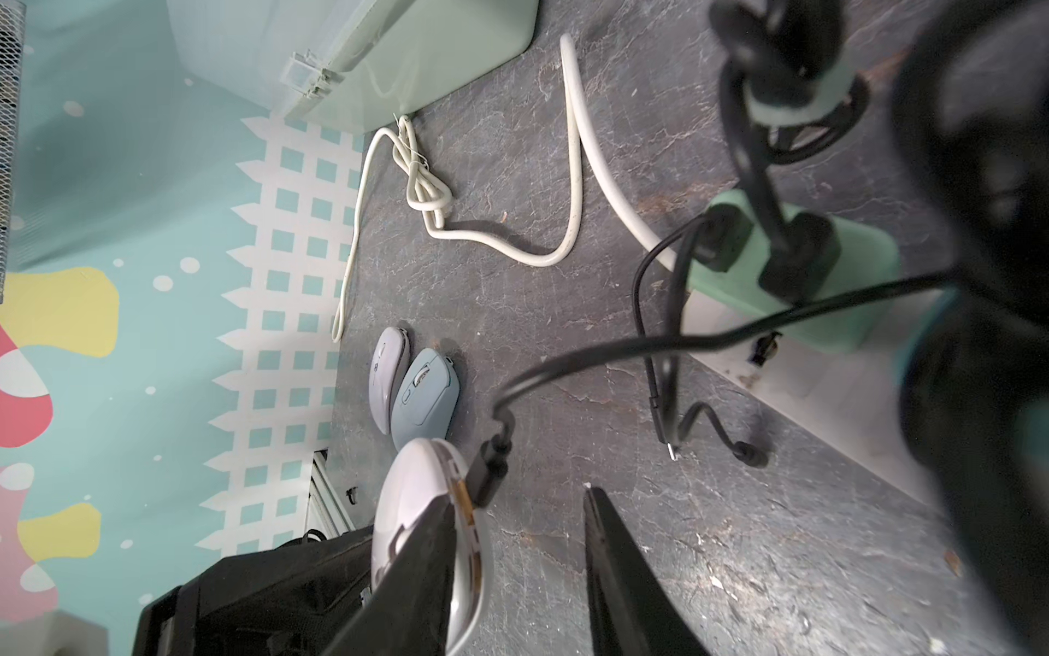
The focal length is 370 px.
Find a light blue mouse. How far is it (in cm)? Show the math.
Location: (428, 394)
Edge pixels: (397, 394), (452, 411)
Apparent size = √((452 − 397)² + (411 − 394)²) = 58 px
Physical size ≈ 5.3 cm
Distance = focal length × physical size / apparent size = 370 × 5.3 / 58 = 33.8 cm
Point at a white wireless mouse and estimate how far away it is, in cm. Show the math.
Location: (391, 353)
Edge pixels: (374, 419), (399, 328)
Apparent size = √((399 − 374)² + (419 − 328)²) = 94 px
Physical size ≈ 10.5 cm
Distance = focal length × physical size / apparent size = 370 × 10.5 / 94 = 41.3 cm
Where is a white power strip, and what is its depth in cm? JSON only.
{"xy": [836, 394], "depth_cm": 11.3}
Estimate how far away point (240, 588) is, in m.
0.15
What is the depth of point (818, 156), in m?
0.14
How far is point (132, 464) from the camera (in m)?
0.51
